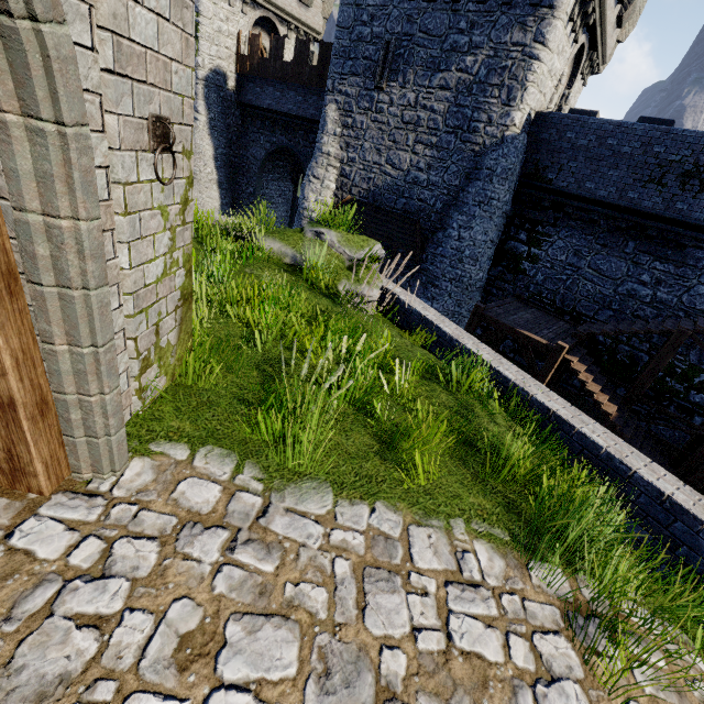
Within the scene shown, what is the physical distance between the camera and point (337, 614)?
7.14 feet

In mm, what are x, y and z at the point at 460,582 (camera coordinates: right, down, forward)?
(780, 1660, 2535)

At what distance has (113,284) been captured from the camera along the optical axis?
243 centimetres

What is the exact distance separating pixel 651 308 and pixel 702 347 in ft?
12.2

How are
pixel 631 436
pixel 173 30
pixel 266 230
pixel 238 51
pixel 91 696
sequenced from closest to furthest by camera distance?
pixel 91 696 < pixel 173 30 < pixel 266 230 < pixel 631 436 < pixel 238 51

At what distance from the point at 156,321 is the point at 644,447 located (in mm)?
13927

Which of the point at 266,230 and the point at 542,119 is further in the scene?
the point at 542,119

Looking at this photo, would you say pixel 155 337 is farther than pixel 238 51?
No

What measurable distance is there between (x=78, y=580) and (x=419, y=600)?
2.08 m

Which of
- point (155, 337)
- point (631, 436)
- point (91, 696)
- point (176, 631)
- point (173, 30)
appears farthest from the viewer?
point (631, 436)

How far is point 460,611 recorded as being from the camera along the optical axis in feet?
7.77

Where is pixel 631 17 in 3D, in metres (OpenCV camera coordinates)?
(14.02, -16.77, 17.62)

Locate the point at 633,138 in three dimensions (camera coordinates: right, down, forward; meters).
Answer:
(10.04, -7.64, 12.57)

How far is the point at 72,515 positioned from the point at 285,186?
2996 centimetres

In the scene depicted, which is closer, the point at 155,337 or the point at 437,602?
the point at 437,602

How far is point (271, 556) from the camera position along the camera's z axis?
7.80ft

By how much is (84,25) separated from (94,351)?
5.44 ft

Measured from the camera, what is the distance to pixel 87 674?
171cm

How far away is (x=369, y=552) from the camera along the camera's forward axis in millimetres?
2574

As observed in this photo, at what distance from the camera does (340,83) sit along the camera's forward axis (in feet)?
56.0

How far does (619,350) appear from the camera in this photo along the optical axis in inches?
573

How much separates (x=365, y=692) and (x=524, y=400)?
417cm

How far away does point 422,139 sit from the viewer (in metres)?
15.7
